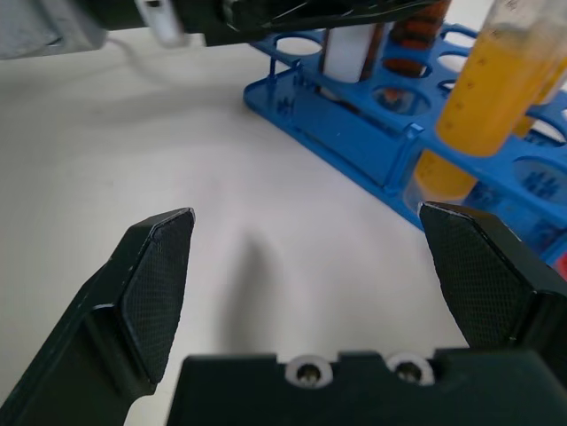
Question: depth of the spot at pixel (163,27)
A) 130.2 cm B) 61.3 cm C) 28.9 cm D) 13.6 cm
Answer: D)

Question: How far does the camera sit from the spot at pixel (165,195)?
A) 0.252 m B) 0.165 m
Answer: B)

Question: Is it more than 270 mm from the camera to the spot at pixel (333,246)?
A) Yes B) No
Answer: B)

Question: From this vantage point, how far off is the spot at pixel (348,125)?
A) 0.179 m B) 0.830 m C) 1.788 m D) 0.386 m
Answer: A)

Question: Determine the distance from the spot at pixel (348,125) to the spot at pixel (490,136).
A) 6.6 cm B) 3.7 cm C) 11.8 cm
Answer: A)

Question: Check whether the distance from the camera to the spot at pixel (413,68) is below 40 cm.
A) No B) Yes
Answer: B)

